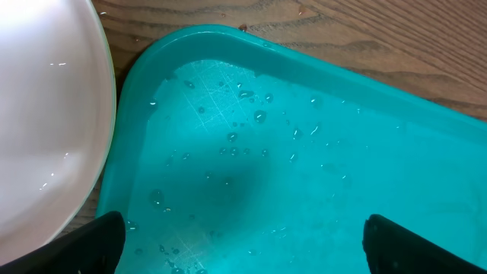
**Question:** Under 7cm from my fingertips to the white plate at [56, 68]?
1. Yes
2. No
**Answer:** 2

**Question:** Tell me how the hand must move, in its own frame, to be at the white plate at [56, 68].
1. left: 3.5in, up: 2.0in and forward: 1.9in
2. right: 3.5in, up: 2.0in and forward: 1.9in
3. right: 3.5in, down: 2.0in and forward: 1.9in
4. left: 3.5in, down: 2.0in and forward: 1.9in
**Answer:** 1

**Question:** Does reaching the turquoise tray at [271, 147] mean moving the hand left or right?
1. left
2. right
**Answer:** 2

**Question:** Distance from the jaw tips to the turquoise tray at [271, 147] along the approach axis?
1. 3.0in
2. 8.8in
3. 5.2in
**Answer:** 1

